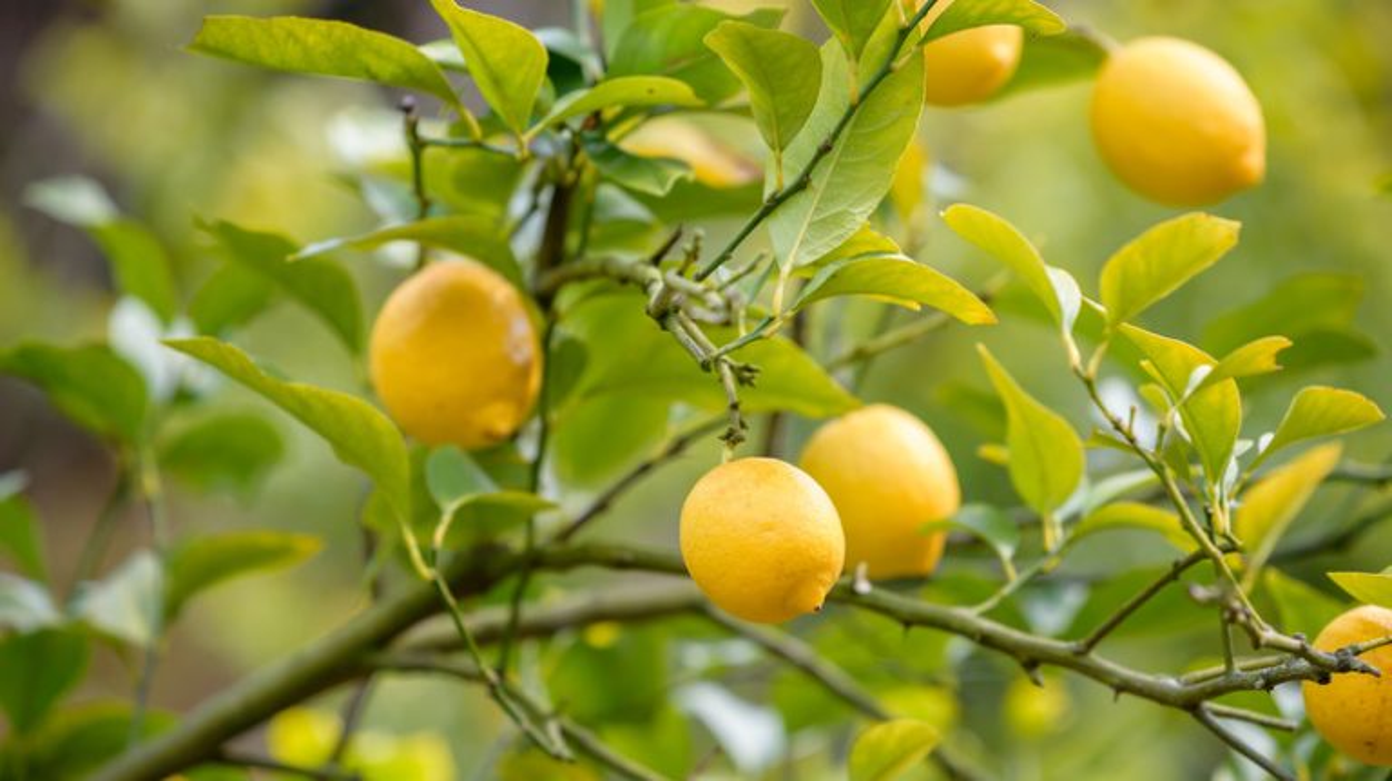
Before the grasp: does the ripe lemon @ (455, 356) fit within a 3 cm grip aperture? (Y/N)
N
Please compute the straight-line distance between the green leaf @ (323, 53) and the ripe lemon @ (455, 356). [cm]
12.3 cm
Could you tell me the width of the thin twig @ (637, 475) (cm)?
0.5 cm
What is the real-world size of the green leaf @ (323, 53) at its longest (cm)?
8.3 cm
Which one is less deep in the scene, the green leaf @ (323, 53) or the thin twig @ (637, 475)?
The green leaf
